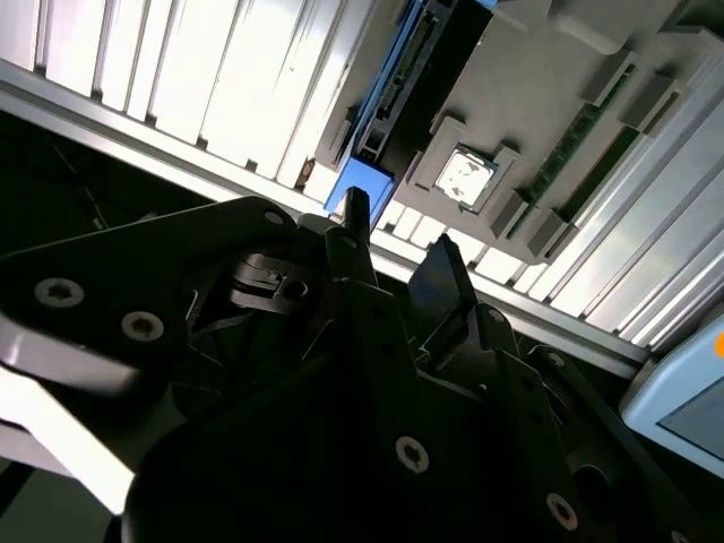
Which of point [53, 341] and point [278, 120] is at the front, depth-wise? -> Point [53, 341]
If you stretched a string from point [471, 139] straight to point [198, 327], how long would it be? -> 27.4cm
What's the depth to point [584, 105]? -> 30.6cm
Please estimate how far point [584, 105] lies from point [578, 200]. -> 6.8cm
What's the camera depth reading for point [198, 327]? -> 9.6cm
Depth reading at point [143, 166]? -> 34.6cm
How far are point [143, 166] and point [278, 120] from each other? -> 11.4cm
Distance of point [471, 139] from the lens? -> 32.1cm
